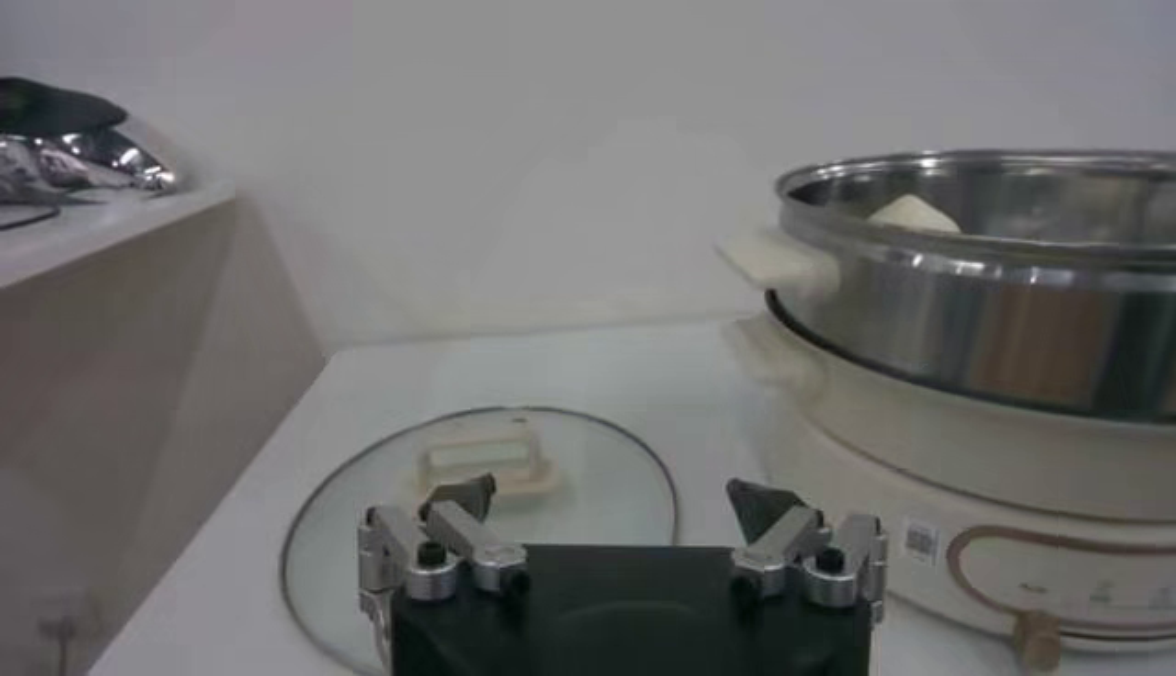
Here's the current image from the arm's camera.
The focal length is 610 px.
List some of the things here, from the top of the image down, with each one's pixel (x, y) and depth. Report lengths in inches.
- shiny silver object: [79, 168], 22.0 in
- shiny silver object: [1057, 292], 9.4 in
- glass pot lid: [563, 476], 18.6 in
- white electric cooker: [1048, 531], 11.2 in

